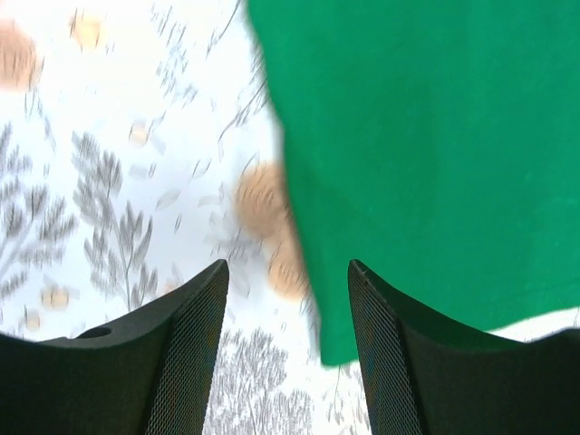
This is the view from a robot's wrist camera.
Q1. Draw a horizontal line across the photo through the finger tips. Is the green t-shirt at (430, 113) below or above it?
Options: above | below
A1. above

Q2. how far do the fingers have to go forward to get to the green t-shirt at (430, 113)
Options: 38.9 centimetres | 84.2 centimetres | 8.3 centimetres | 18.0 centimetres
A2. 8.3 centimetres

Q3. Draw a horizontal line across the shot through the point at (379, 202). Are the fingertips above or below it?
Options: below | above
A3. below

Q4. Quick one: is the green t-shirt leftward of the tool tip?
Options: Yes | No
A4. No

